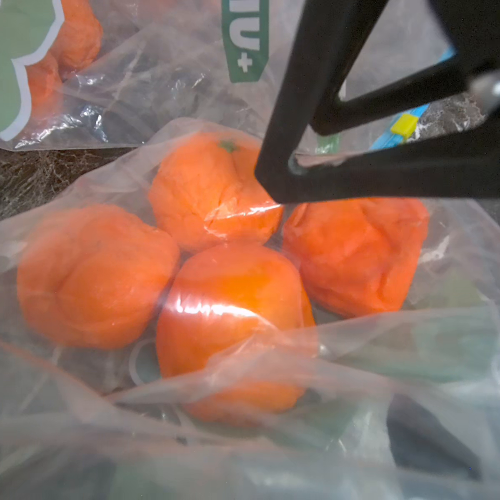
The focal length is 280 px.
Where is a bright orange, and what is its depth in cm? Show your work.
Location: (355, 242)
Edge pixels: (291, 257), (418, 257)
Apparent size = 418 - 291 = 127 px
Real size ≈ 5.5 cm
Distance = focal length * real size / apparent size = 280 * 5.5 / 127 = 12.1 cm
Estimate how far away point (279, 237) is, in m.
0.14
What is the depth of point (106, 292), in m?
0.11
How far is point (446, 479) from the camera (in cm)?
6.7
